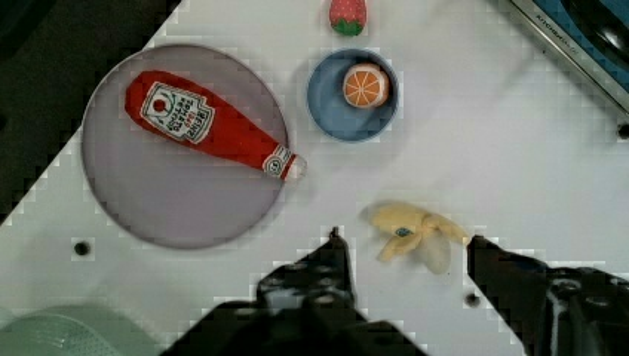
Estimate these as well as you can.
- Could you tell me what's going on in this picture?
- A dark gripper hovers over a white surface with a red ketchup bottle on a grey plate, an orange toy fruit in a small blue bowl, a toy strawberry and a peeled toy banana.
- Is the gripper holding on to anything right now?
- No, the gripper doesn't appear to be holding anything.
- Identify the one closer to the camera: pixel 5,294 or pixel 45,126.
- pixel 5,294
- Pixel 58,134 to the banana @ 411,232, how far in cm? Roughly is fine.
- around 120 centimetres
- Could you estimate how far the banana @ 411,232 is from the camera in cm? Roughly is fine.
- around 56 centimetres
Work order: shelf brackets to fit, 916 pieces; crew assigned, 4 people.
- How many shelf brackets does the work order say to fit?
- The work order calls for 916 pieces.
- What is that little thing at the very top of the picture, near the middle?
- It looks like a toy strawberry, red with a bit of green.
